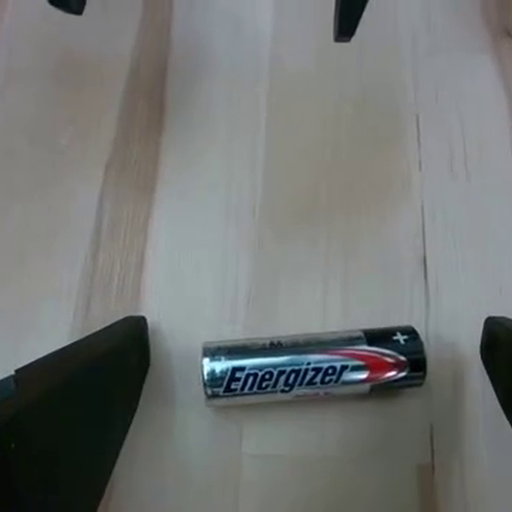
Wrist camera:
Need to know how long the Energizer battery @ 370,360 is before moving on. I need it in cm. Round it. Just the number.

5

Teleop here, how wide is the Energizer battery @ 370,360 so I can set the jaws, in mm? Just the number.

14

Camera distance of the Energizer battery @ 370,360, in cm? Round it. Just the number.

10

